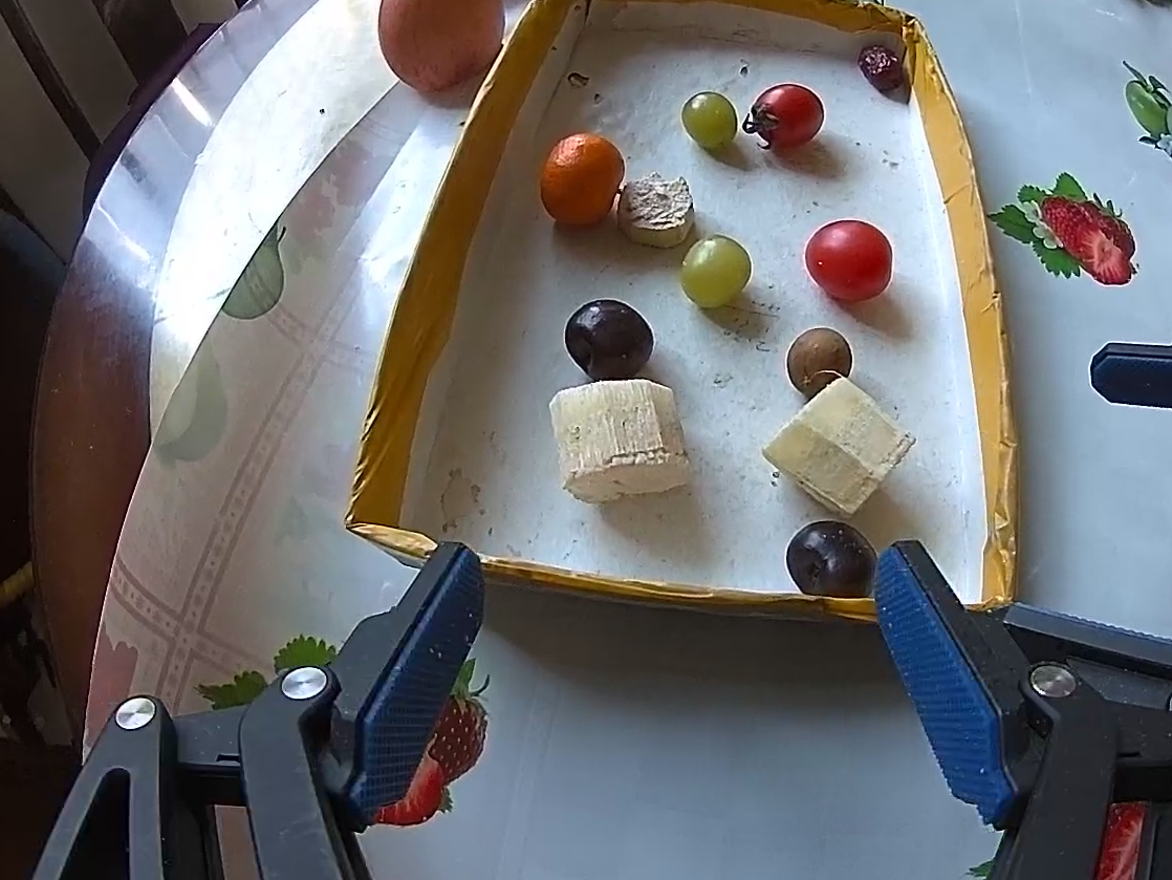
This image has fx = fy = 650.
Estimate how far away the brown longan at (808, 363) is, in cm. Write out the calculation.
Real size: about 2.3 cm
Opposite edges: (788, 377), (846, 340)
Size in the image = sqrt((846 - 788)^2 + (377 - 340)^2) = 69 px
Depth = focal length * real size / size in the image = 650 * 2.3 / 69 = 21.7 cm
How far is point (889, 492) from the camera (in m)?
0.204
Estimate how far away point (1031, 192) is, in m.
0.283
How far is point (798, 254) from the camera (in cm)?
25.1
